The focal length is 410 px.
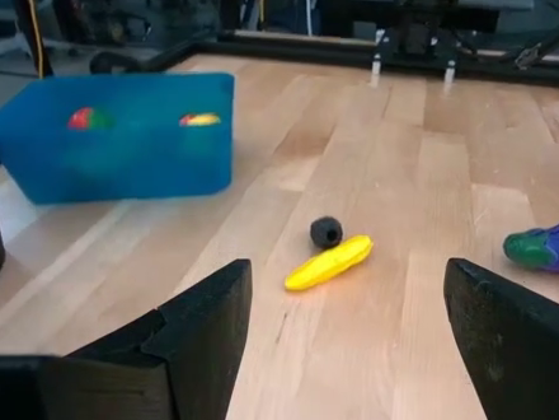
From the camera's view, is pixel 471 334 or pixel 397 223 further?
pixel 397 223

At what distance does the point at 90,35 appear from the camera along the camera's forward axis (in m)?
3.584

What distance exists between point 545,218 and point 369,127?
0.204 metres

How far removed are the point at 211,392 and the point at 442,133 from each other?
1.395 feet

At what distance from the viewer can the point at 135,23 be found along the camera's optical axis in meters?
3.513

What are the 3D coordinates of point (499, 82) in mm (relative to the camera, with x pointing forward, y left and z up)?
(571, -318, 184)

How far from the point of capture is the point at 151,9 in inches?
135.47

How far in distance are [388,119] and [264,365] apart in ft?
1.125

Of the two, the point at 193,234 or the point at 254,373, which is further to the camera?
the point at 193,234

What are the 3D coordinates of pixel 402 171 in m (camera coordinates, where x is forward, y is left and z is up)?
(0.374, -0.114, 0.036)

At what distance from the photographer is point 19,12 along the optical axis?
7.827ft

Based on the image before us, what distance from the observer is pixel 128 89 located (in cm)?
39.9

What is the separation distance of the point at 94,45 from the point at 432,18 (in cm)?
370.2

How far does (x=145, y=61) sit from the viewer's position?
591 mm

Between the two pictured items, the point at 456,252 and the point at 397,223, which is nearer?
the point at 456,252

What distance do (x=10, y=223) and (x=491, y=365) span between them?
1.150 ft

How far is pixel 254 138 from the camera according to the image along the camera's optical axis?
0.436m

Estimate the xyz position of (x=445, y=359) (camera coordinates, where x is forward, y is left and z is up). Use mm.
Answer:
(214, -89, -80)

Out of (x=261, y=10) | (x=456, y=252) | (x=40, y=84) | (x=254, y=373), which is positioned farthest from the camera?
(x=261, y=10)

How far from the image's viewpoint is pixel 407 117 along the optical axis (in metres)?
0.473

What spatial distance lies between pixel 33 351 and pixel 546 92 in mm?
632

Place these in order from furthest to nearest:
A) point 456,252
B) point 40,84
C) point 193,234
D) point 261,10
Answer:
point 261,10
point 40,84
point 193,234
point 456,252

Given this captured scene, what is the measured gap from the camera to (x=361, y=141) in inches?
16.75
